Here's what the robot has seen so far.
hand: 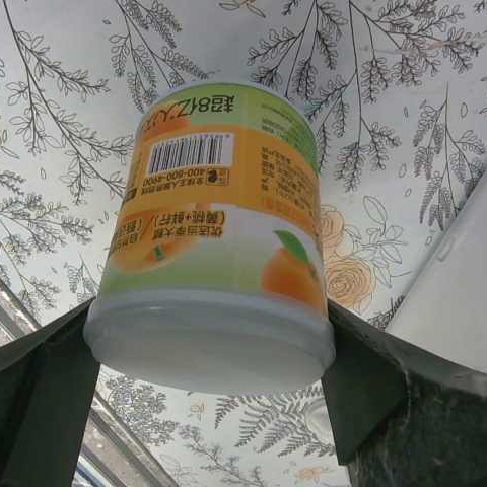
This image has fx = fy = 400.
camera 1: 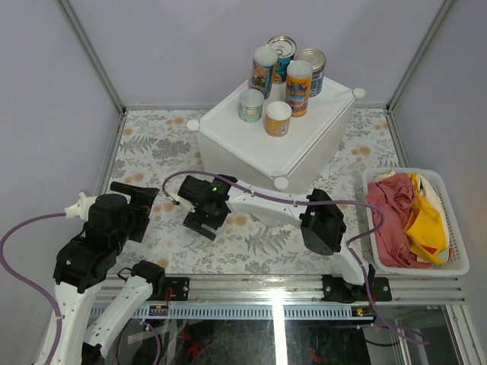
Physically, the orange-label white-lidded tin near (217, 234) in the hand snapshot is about 0.105 m in length.
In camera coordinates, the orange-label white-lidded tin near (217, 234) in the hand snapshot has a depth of 0.103 m.
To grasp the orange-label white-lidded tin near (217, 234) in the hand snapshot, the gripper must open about 0.063 m.
